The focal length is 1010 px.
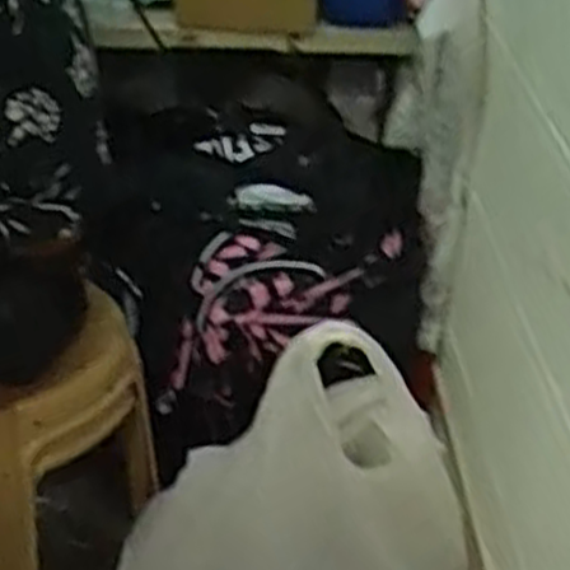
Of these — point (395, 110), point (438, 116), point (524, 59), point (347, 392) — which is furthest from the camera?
point (395, 110)

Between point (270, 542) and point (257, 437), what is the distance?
0.515 ft

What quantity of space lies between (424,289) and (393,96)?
1.203ft

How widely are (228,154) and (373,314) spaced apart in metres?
0.326

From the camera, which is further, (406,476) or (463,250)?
(463,250)

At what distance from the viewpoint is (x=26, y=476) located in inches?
46.47

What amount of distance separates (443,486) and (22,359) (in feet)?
1.618

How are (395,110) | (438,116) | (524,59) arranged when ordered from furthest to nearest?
(395,110) → (438,116) → (524,59)

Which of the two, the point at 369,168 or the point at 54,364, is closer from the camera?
the point at 54,364

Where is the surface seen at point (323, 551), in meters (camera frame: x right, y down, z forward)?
(0.047, 0.320, 1.193)

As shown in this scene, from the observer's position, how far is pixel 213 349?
1406 mm

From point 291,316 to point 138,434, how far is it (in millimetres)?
292

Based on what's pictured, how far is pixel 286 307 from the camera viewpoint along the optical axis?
1.414 meters

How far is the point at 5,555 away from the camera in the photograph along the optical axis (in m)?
1.229

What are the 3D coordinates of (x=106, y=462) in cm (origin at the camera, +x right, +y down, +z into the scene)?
(-30.9, 30.7, 171.4)

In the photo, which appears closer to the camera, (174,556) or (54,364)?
(54,364)

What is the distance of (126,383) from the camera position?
4.189 feet

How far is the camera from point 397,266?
1445 mm

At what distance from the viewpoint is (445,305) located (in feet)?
4.812

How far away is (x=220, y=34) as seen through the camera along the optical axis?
4.743ft

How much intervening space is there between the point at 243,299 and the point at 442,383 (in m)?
0.331

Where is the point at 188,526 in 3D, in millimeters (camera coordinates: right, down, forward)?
(-118, 296, 1217)

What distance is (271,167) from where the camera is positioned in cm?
150.4
